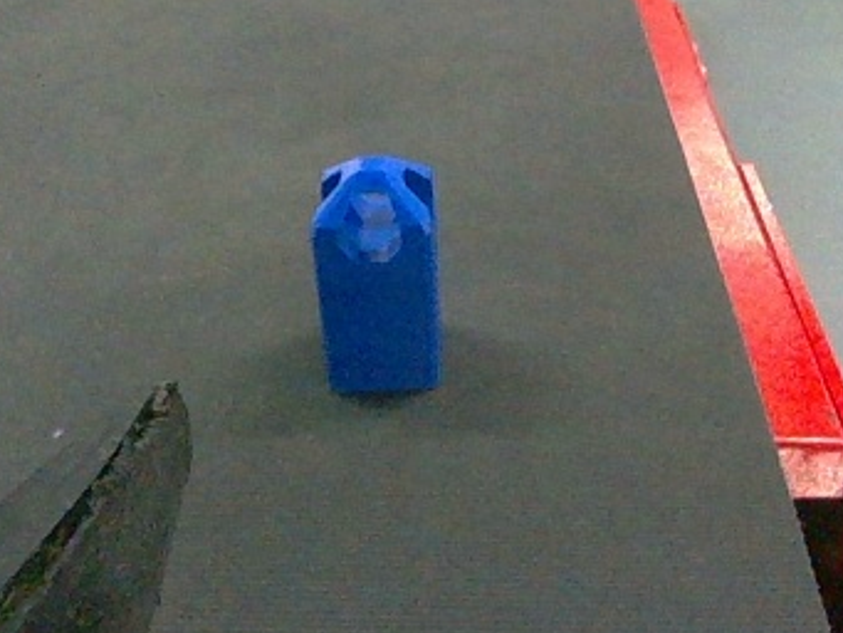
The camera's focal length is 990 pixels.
Question: The standing blue block, left of the hand or right of it? Reply in plain English.
Answer: Horizontally, the standing blue block is offset from the gripper to the left.

Question: How far does the arm still need to advance before the fingertips are even with the standing blue block? (in metres) Reply in plain English.
Answer: The gripper's remaining advance to be level with the standing blue block is 0.230 m.

